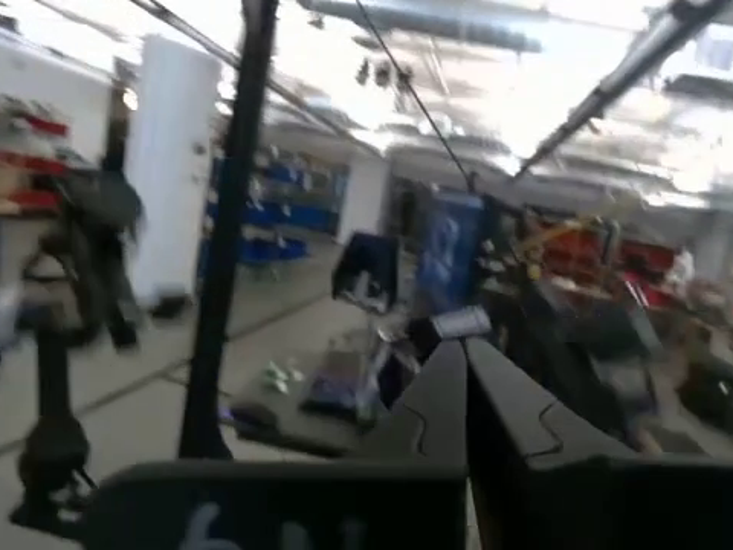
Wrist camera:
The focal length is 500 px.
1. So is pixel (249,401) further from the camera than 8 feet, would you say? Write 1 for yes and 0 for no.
0
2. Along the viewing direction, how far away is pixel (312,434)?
3.9 feet
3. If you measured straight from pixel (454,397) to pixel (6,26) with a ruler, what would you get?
19.5 feet
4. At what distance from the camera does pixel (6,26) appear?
15.2 feet
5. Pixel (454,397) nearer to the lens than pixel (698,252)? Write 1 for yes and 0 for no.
1
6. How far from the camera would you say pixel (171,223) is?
14.5 feet
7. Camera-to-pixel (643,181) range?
15.5 feet
